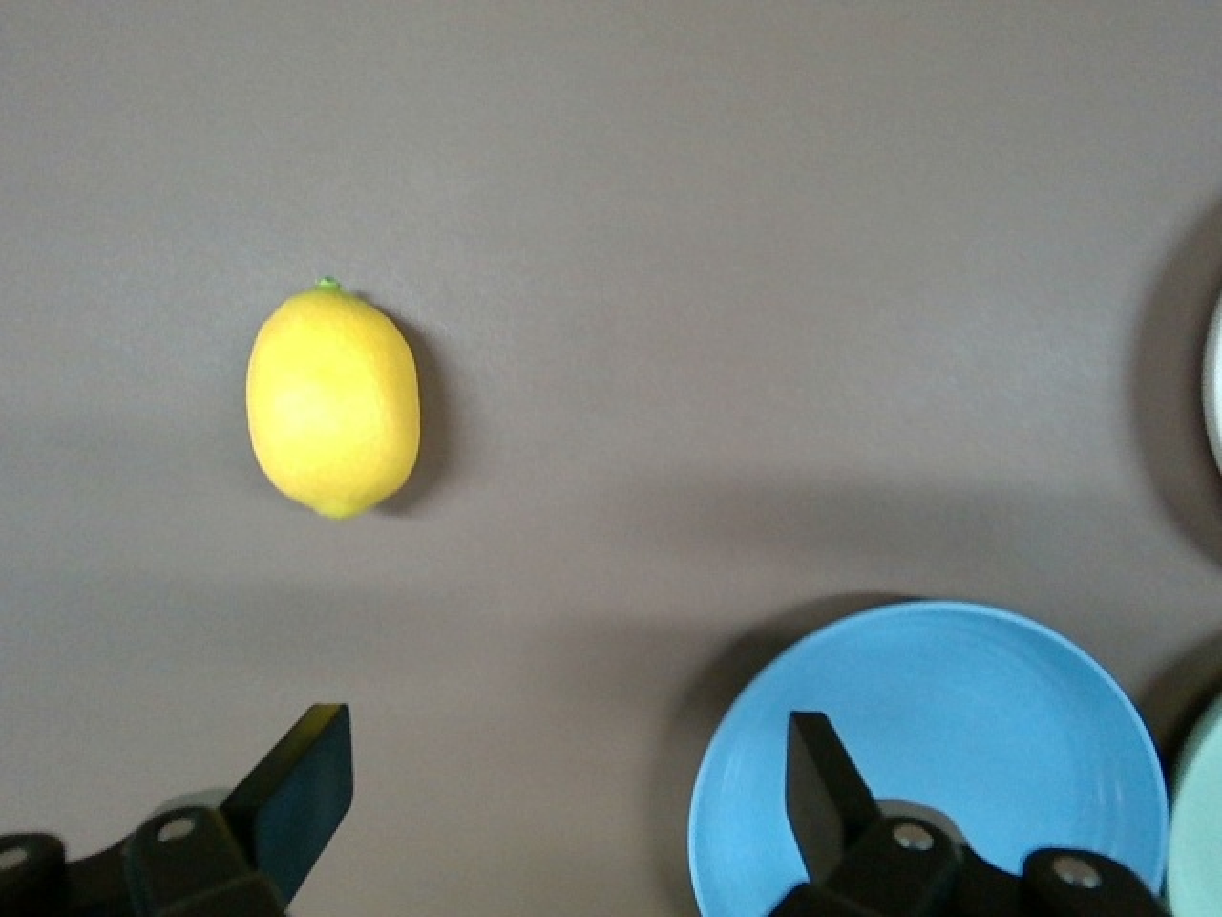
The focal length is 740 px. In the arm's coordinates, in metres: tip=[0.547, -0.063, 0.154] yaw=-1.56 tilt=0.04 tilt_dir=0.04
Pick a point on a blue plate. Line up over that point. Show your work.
Blue plate: at (953, 726)
Spot straight below the gripper: (594, 594)
Offset right in the image ≈ 0.154 m
Offset up in the image ≈ -0.061 m
Image right, in the arm's axes = (cos(yaw), sin(yaw)) = (cos(-1.56), sin(-1.56)) = (0.011, -1.000)
Image up, in the arm's axes = (-sin(yaw), cos(yaw)) = (1.000, 0.011)
Move = offset right × image right + offset up × image up = 0.154 × (0.011, -1.000) + (-0.061) × (1.000, 0.011) = (-0.059, -0.155) m
New position = tip + move = (0.547, -0.063) + (-0.059, -0.155) = (0.488, -0.218) m
Distance to move = √((-0.059)² + (-0.155)²) = 0.166 m
Lined up before the move (within 0.02 m)? 0.166 ≥ 0.02, so no
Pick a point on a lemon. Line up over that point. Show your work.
Lemon: at (333, 400)
Spot straight below the gripper: (594, 594)
Offset right in the image ≈ -0.086 m
Offset up in the image ≈ 0.083 m
Image right, in the arm's axes = (cos(yaw), sin(yaw)) = (cos(-1.56), sin(-1.56)) = (0.011, -1.000)
Image up, in the arm's axes = (-sin(yaw), cos(yaw)) = (1.000, 0.011)
Move = offset right × image right + offset up × image up = -0.086 × (0.011, -1.000) + 0.083 × (1.000, 0.011) = (0.082, 0.087) m
New position = tip + move = (0.547, -0.063) + (0.082, 0.087) = (0.629, 0.024) m
Distance to move = √(0.082² + 0.087²) = 0.120 m
Lined up before the move (within 0.02 m)? 0.120 ≥ 0.02, so no
